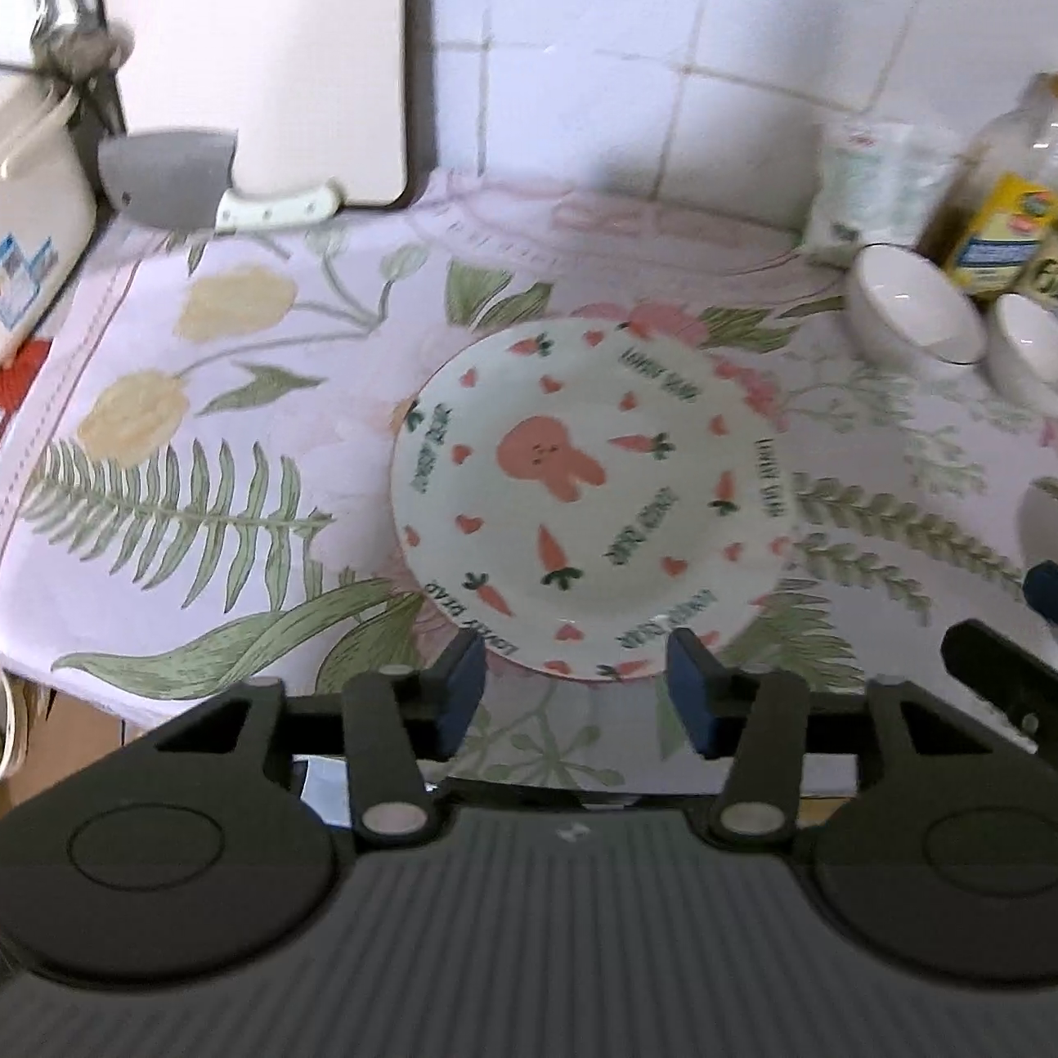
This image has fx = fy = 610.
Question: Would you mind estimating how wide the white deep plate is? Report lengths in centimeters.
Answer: Approximately 19.8 cm

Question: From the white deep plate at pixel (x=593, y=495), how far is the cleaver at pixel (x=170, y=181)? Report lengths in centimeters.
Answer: Approximately 44.6 cm

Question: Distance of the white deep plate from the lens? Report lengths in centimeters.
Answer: Approximately 31.8 cm

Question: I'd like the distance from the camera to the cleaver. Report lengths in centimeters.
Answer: Approximately 38.5 cm

